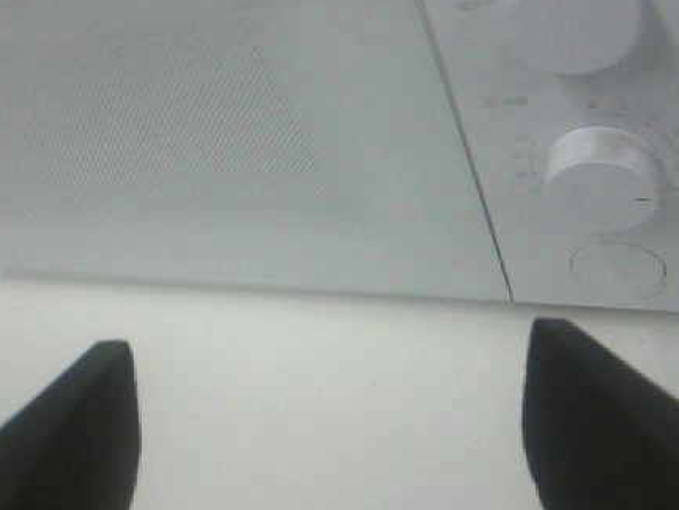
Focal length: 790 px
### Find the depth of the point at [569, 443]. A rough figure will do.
It's roughly 0.10 m from the lens.

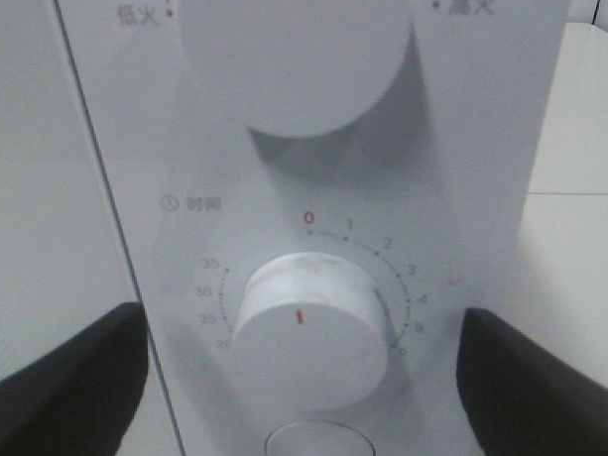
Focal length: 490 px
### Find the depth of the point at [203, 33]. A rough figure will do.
It's roughly 0.08 m from the lens.

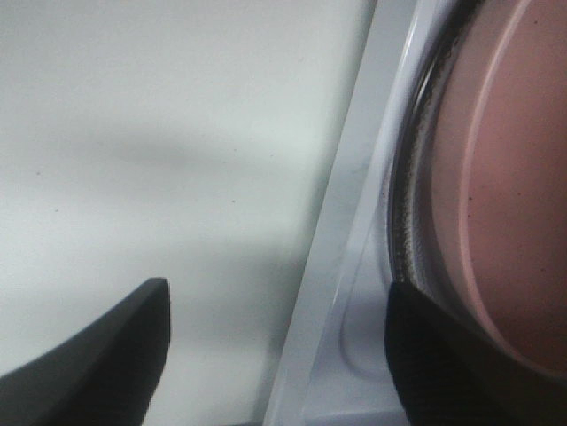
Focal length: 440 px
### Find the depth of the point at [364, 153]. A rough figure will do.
It's roughly 0.17 m from the lens.

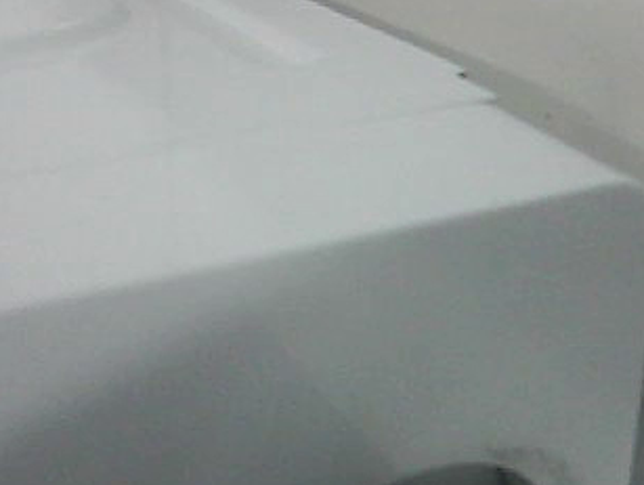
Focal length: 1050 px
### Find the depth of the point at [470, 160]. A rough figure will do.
It's roughly 0.11 m from the lens.

